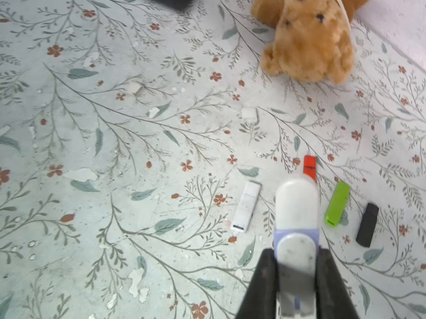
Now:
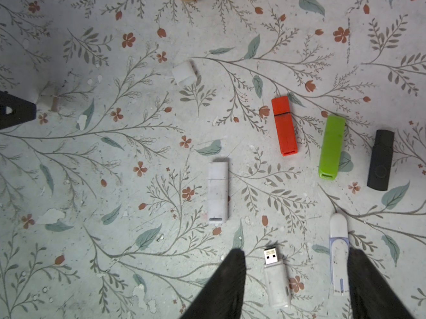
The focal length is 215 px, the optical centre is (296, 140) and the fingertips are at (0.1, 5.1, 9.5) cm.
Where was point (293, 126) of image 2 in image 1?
[314, 179]
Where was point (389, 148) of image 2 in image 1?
[375, 218]
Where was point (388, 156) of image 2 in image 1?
[374, 223]
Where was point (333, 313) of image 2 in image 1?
out of view
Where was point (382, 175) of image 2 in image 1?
[368, 235]
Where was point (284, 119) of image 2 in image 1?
[310, 172]
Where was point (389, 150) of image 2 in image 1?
[375, 219]
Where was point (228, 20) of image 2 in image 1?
[289, 96]
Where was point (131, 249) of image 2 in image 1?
[147, 230]
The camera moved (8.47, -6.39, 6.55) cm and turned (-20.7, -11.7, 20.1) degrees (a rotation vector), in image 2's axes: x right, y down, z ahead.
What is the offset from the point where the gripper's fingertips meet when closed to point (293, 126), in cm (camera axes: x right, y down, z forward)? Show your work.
In image 1: (314, 179)
Lens distortion: small
Without the rotation = (314, 179) rotated by (20.7, 11.7, -20.1) degrees = (359, 85)
Shift in x = 359 − 293 = 66 px
Pixels from centre = 359 − 296 = 63 px
Depth = (focal length × move right − pixels from centre × move ahead) ÷ shift = (215 × 8.47 − 63 × 6.55) ÷ 66 = (1821.05 − 412.65) ÷ 66 = 1408.4 ÷ 66 = 21.3 cm
Right of the camera = (x − centre x) × depth ÷ focal length = (293 − 296) × 21.3 ÷ 215 = -0.3 cm
Down from the camera = (y − centre y) × depth ÷ focal length = (126 − 140) × 21.3 ÷ 215 = -1.4 cm
From the fingertips = (right, down, depth) − fingertips = (-0.3, -1.4, 21.3) − (0.1, 5.1, 9.5) = (-0.4, -6.5, 11.8) cm
Is that point where the fingertips would close? no
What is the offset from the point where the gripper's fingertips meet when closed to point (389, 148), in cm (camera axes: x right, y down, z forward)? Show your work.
In image 1: (375, 218)
Lens distortion: small, but non-square pixels can throw off triangulation
Depth by eye ≈ 20.5 cm
Right of the camera = (x − centre x) × depth ÷ focal length = (389 − 296) × 20.5 ÷ 215 = 8.9 cm
Down from the camera = (y − centre y) × depth ÷ focal length = (148 − 140) × 20.5 ÷ 215 = 0.8 cm
From the fingertips = (right, down, depth) − fingertips = (8.9, 0.8, 20.5) − (0.1, 5.1, 9.5) = (8.8, -4.3, 11.0) cm
Is that point where the fingertips would close? no
